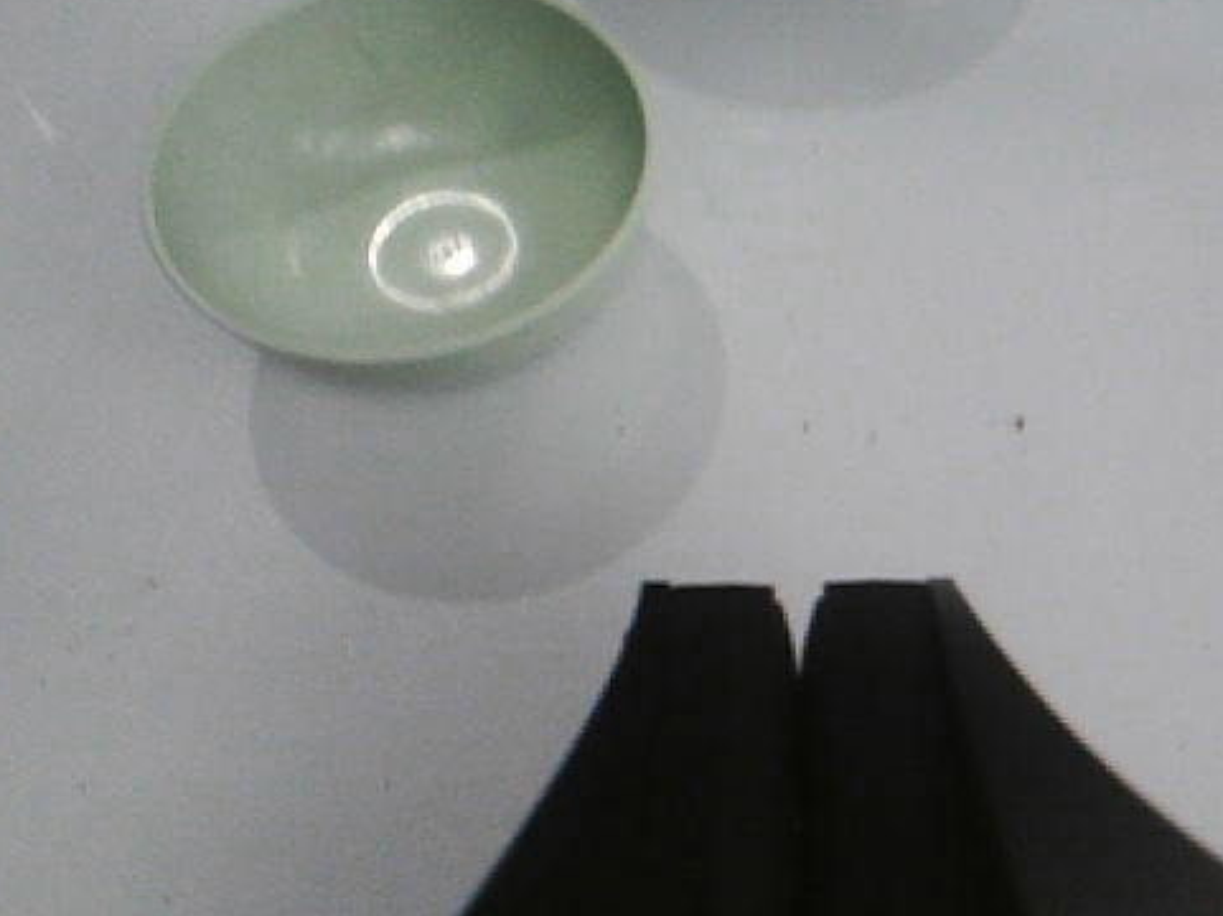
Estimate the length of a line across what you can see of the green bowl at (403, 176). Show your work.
Physical size ≈ 13.3 cm
Edges: (151, 170), (644, 170)
Size in the image = 644 − 151 = 493 px
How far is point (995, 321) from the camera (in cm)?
38.4
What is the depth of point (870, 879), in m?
0.080
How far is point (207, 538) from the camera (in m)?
0.344
